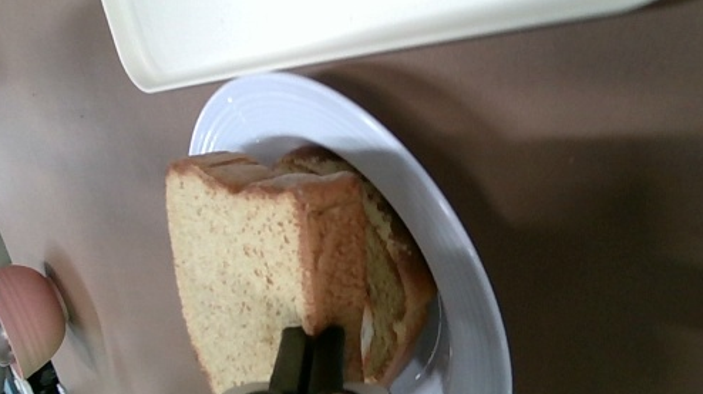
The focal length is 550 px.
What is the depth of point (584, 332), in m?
0.208
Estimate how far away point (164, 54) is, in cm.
37.3
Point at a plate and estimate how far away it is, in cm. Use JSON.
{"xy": [266, 114], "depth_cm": 25.9}
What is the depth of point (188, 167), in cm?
21.8
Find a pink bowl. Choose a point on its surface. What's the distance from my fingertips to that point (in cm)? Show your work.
Where the fingertips would meet: pixel (314, 355), depth ≈ 16.4 cm
Pink bowl: pixel (26, 302), depth ≈ 89.8 cm
Ahead = object depth - fingertip depth = 89.8 - 16.4 = 73.4 cm
Right of the fingertips ≈ -52.2 cm
Down from the fingertips ≈ 18.2 cm
Straight-line distance = sqrt(ahead^2 + right^2 + down^2) = sqrt(73.4^2 + (-52.2)^2 + 18.2^2) = 91.9 cm
